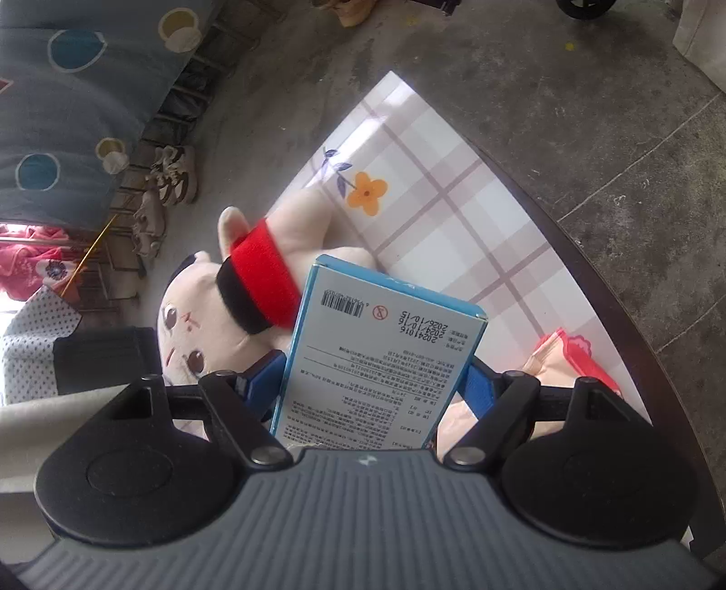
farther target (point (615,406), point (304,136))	point (304,136)
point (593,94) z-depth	0.498 meters
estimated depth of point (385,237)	0.251 meters
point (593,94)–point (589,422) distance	0.729 meters
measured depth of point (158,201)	1.311 meters
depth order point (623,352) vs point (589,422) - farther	point (623,352)
